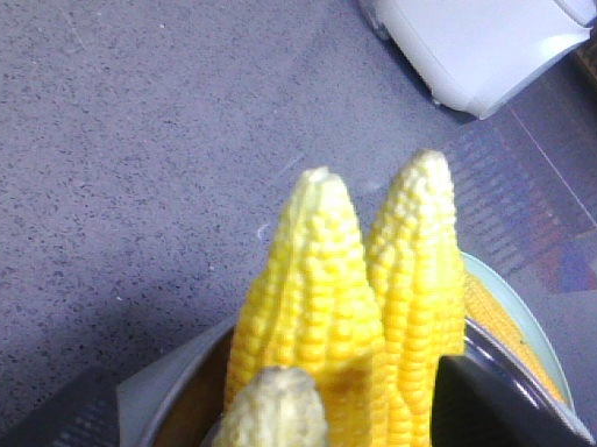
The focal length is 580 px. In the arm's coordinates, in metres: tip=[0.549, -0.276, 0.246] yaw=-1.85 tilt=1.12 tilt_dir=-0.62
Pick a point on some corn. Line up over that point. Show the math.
Corn: at (308, 317)
Going straight down, the gripper lands at: (276, 399)
Gap right in the image ≈ 0.008 m
Gap up in the image ≈ 0.022 m
Image right, in the arm's axes = (cos(yaw), sin(yaw)) = (cos(-1.85), sin(-1.85)) = (-0.276, -0.961)
Image up, in the arm's axes = (-sin(yaw), cos(yaw)) = (0.961, -0.276)
Move = gap right × image right + gap up × image up = 0.008 × (-0.276, -0.961) + 0.022 × (0.961, -0.276) = (0.019, -0.014) m
Target = tip + move = (0.549, -0.276) + (0.019, -0.014) = (0.568, -0.290) m
Distance to move = √(0.019² + (-0.014)²) = 0.024 m
Lined up to begin with (within 0.02 m)? 0.024 ≥ 0.02, so no
